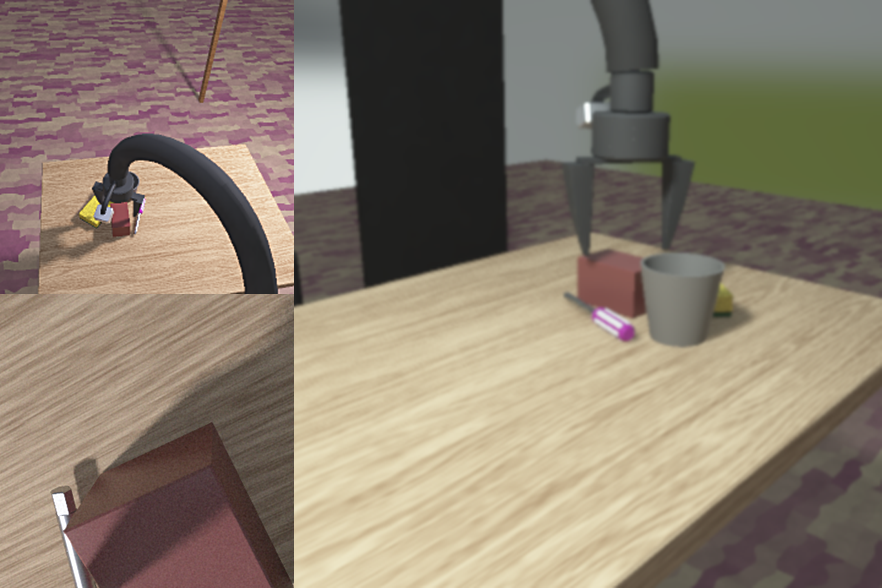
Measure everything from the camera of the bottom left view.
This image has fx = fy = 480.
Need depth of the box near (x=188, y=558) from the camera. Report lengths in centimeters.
15.2 centimeters
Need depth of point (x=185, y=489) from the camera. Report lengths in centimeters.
14.5 centimeters
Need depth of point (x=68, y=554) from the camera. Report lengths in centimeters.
20.4 centimeters
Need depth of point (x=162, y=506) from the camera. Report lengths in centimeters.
14.8 centimeters
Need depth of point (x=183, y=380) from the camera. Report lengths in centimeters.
19.0 centimeters
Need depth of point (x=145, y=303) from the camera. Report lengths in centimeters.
18.4 centimeters
